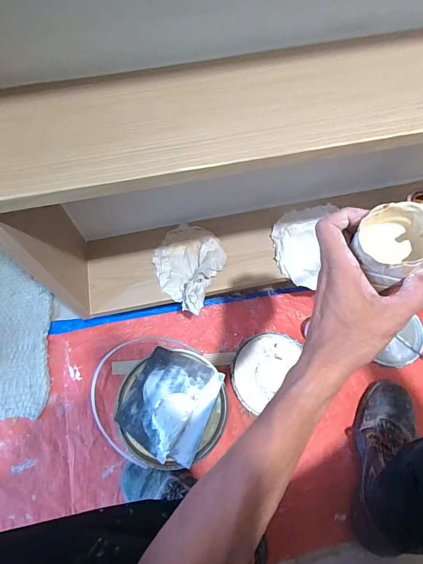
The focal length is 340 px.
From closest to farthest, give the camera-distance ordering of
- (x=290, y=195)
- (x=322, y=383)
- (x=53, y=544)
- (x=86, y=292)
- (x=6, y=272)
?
1. (x=322, y=383)
2. (x=53, y=544)
3. (x=86, y=292)
4. (x=290, y=195)
5. (x=6, y=272)

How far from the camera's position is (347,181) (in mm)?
692

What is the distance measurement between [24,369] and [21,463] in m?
0.17

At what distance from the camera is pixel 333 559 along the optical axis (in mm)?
575

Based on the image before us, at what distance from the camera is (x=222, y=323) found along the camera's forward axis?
0.73 m

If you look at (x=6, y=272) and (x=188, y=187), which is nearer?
(x=188, y=187)

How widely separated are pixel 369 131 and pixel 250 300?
1.415 ft

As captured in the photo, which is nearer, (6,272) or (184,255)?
(184,255)

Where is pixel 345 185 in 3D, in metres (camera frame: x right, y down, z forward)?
(0.274, -0.196, 0.695)

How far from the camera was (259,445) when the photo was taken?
276 mm

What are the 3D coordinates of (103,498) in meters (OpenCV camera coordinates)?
(-0.196, 0.393, 0.621)

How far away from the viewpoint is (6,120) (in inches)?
15.05

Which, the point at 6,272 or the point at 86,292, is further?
the point at 6,272

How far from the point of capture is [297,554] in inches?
22.92

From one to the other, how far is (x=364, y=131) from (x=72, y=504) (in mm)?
749

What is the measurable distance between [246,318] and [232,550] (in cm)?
50.1

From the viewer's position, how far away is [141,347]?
0.73 meters

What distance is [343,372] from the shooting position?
11.19 inches

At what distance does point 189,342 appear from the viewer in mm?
730

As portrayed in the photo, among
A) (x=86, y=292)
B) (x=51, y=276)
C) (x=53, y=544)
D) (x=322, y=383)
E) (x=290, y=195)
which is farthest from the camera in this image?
(x=290, y=195)

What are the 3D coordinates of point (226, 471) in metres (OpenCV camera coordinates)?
(0.012, 0.155, 0.280)

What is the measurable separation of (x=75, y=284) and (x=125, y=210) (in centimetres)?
17.9

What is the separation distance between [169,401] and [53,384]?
1.118 ft
